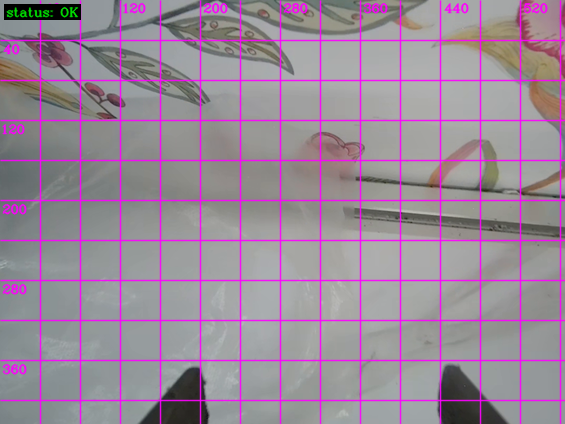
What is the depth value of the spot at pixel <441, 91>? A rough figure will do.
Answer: Around 18 cm.
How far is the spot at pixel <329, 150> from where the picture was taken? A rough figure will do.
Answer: Around 25 cm.
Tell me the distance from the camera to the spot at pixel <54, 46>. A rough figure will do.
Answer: Around 21 cm.
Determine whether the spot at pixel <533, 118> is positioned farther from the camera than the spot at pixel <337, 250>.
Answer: Nope.
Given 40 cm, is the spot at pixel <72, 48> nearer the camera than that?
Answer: Yep.
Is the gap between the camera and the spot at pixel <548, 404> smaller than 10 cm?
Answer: Nope.
